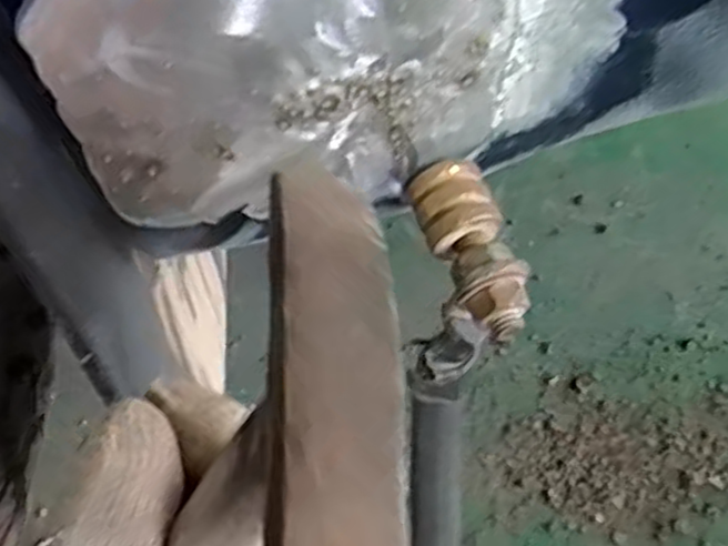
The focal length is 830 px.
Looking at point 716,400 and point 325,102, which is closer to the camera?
point 325,102

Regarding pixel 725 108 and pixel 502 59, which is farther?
pixel 725 108

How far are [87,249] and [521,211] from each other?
0.77 m

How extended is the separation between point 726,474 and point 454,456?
544 millimetres

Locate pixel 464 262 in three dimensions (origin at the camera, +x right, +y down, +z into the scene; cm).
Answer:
(2.9, -0.3, 23.5)

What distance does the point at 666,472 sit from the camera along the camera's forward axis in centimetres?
74.1

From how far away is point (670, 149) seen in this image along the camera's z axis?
1.03 meters

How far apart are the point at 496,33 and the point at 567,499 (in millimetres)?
581

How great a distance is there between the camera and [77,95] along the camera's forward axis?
0.661 feet

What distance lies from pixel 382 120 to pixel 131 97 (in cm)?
6.6

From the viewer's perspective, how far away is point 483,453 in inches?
30.05

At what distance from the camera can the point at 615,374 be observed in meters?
0.81

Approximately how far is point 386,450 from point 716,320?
808mm

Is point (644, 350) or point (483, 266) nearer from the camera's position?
point (483, 266)

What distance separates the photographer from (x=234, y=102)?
0.21 m

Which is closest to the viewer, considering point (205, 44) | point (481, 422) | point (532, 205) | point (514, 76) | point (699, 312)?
point (205, 44)

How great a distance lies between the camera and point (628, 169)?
101.5 centimetres

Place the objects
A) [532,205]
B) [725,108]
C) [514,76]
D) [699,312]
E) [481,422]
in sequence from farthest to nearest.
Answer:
[725,108], [532,205], [699,312], [481,422], [514,76]

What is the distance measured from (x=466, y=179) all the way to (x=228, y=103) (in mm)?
73

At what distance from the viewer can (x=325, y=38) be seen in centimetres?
20.2

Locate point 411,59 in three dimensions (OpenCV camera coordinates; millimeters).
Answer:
(12, -56, 216)

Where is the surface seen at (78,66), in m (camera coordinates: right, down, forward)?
(-0.066, -0.048, 0.195)

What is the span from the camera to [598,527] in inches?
27.83
